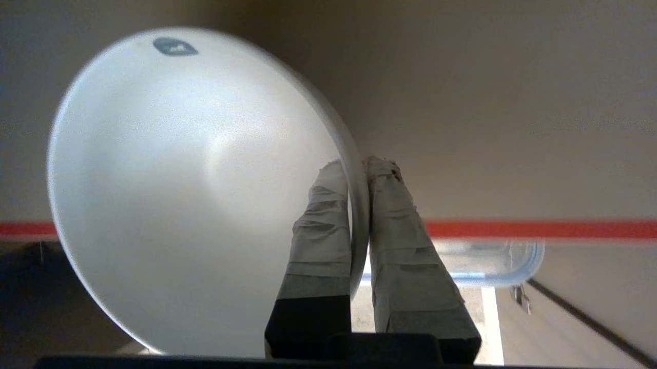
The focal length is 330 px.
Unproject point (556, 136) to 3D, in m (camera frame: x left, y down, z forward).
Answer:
(-0.108, -0.023, 0.157)

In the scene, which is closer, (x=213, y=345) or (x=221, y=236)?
(x=213, y=345)

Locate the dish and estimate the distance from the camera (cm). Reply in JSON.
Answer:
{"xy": [195, 190], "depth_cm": 15.9}

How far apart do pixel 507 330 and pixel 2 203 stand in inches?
24.86

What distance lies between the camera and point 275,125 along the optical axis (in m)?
0.151

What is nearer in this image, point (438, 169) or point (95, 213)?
point (95, 213)

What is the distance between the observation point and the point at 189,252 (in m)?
0.153

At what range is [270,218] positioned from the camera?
16.3 cm

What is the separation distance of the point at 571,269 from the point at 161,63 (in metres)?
0.382

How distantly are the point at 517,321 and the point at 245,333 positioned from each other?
47.8cm

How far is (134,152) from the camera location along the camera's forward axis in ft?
0.456

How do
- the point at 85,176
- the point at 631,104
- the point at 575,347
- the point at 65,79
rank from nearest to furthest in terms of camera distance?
the point at 85,176
the point at 631,104
the point at 65,79
the point at 575,347

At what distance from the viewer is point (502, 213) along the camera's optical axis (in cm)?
16.1

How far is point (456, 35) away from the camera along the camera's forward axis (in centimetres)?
16.6

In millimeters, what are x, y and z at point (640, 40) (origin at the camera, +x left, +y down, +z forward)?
(-143, -66, 151)

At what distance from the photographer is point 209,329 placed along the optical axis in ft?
0.454

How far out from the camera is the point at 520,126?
16.0 centimetres

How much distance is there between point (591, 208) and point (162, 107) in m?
0.198
